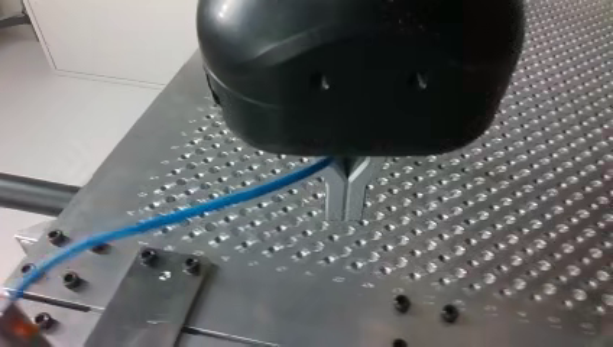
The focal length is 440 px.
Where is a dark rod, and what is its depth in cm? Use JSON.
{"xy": [39, 197], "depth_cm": 38.2}
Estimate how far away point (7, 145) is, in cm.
139.9
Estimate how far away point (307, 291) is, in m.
0.291
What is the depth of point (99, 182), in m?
0.354
